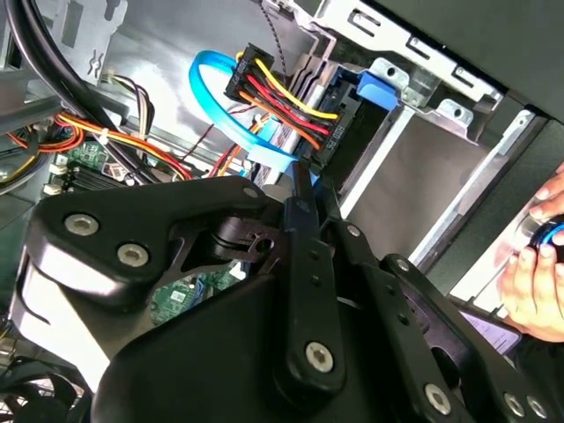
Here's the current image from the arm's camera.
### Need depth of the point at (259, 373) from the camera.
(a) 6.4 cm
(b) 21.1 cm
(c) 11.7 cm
(a) 6.4 cm

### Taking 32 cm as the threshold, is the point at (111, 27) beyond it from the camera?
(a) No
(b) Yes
(a) No

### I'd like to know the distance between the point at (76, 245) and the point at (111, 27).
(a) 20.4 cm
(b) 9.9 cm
(a) 20.4 cm

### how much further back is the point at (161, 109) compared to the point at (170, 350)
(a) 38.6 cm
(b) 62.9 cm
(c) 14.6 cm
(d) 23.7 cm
(d) 23.7 cm

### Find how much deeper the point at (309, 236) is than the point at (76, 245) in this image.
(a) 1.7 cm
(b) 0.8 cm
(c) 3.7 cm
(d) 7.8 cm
(c) 3.7 cm

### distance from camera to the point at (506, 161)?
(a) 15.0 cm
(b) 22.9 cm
(a) 15.0 cm

